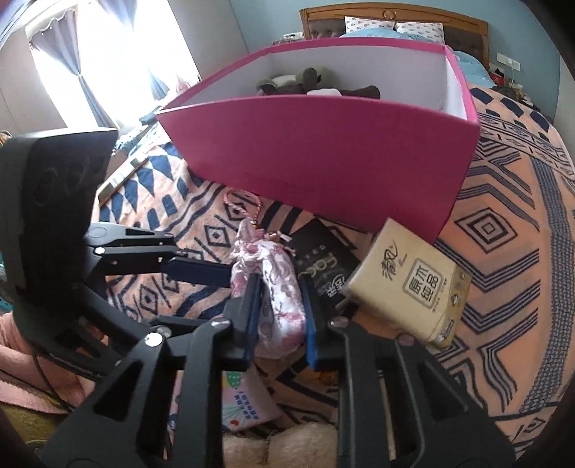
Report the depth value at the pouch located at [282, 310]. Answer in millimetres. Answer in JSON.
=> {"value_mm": 94}
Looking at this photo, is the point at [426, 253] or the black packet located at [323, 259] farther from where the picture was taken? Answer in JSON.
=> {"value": "black packet located at [323, 259]"}
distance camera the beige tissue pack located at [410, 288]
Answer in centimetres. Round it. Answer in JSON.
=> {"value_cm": 10}
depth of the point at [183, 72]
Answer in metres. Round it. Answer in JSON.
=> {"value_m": 1.92}
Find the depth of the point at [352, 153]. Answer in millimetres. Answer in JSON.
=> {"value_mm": 114}
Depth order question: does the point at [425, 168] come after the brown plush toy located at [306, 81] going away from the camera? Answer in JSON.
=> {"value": false}
